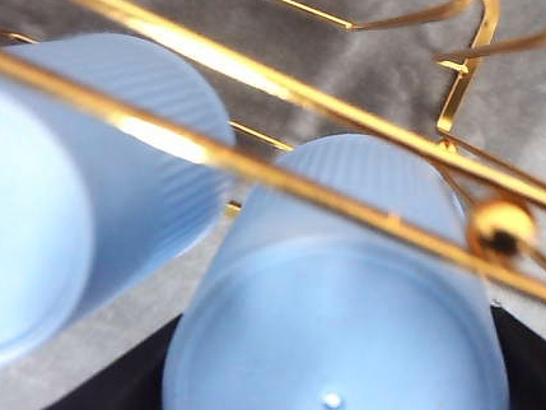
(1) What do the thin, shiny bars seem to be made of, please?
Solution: They seem to be made of gold-coloured metal.
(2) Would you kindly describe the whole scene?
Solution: Two light blue, cup-like objects with ribbed sections are seen up close among shiny gold-coloured bars. A mottled grey surface is visible behind them, and dark shapes show near the bottom of the view. Parts of the picture are blurry.
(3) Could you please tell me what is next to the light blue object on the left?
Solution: Another light blue object of a similar shape is next to it, on its right.
